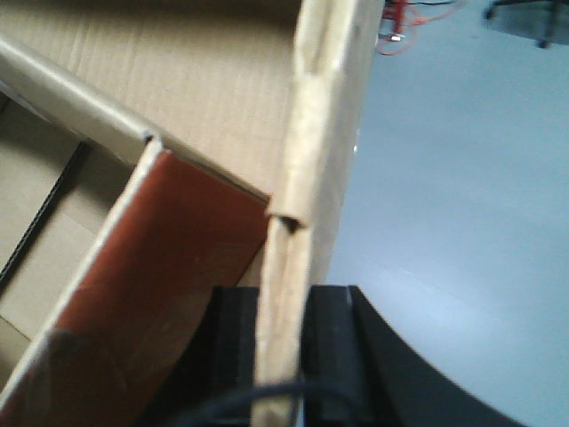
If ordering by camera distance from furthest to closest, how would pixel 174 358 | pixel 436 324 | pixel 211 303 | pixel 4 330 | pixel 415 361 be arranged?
pixel 436 324
pixel 4 330
pixel 174 358
pixel 211 303
pixel 415 361

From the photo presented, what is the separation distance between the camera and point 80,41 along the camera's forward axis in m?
0.296

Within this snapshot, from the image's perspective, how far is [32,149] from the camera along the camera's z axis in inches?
12.10

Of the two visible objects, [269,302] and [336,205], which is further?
[336,205]

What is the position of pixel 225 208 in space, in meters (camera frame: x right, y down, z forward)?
(-0.023, 0.004, 0.172)

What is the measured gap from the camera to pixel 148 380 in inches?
6.80

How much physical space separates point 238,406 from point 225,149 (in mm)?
211

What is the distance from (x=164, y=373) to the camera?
0.609ft

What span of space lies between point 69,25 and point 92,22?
0.016 m

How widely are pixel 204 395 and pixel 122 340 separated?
78 mm

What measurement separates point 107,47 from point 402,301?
3.117ft

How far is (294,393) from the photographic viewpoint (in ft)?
0.277

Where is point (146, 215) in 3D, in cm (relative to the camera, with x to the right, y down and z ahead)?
(-4.1, 0.5, 13.0)

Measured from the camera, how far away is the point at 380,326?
0.091 m

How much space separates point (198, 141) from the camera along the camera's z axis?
278mm

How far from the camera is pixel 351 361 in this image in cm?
8.6

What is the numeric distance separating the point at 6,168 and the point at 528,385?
1316mm

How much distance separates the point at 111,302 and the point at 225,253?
0.069 m

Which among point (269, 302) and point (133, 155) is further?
point (133, 155)

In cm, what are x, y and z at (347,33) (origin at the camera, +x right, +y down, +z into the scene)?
(1.6, -4.1, 10.9)

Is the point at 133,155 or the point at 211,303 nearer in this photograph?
the point at 211,303

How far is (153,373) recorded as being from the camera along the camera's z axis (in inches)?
6.83

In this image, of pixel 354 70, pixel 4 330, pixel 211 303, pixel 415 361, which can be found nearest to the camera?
pixel 415 361
